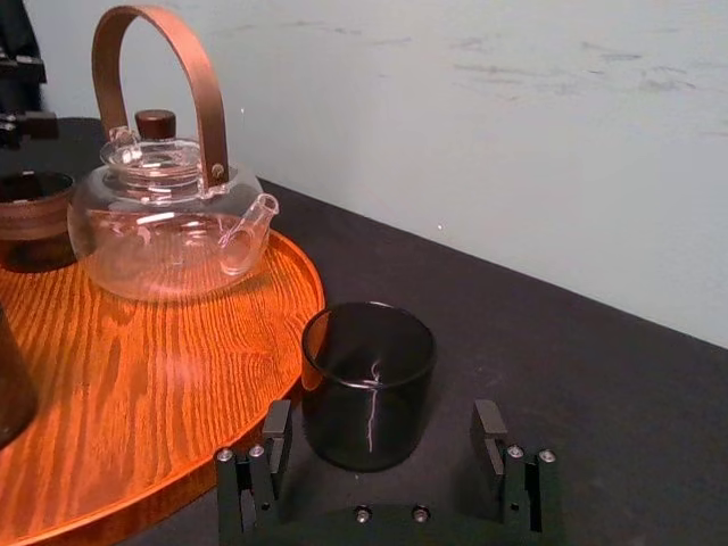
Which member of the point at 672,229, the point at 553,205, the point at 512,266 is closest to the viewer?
the point at 672,229

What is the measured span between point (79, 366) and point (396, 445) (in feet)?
0.627

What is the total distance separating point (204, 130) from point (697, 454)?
0.335 metres

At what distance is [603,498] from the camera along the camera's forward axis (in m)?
0.213

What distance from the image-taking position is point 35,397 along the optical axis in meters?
0.234

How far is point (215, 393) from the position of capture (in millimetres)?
250

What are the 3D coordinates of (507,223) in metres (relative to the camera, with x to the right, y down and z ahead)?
(0.128, -0.051, 0.405)

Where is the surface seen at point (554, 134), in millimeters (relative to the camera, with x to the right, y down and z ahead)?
(149, -116, 354)

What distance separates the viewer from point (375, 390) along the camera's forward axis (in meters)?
0.188

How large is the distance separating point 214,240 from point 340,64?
251 mm

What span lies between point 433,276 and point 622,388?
16.4cm

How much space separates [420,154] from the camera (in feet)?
1.416

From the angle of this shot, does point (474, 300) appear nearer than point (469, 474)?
No

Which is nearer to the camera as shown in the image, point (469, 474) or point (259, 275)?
point (469, 474)

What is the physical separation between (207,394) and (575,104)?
32.9cm

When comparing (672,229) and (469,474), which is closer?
(469,474)

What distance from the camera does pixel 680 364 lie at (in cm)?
30.3

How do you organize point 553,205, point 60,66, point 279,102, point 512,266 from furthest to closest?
point 60,66
point 279,102
point 512,266
point 553,205

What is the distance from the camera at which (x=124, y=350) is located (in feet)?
0.900

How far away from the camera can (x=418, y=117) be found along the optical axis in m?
0.419

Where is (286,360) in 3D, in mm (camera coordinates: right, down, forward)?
(-50, 49, 276)

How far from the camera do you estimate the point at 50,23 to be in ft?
2.526

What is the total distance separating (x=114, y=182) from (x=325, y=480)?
0.237 metres
